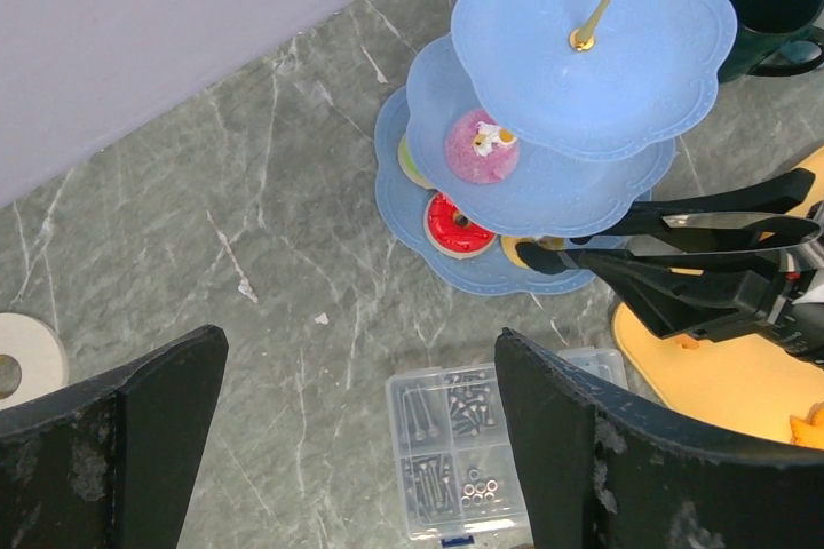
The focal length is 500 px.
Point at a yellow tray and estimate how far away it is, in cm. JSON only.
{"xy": [734, 382], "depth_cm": 44.6}
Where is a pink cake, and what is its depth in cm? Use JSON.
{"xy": [481, 165], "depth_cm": 35.8}
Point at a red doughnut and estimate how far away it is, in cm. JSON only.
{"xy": [461, 239], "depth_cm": 44.4}
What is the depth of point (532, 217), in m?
0.364
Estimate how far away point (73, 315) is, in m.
0.479
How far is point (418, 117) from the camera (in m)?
0.378
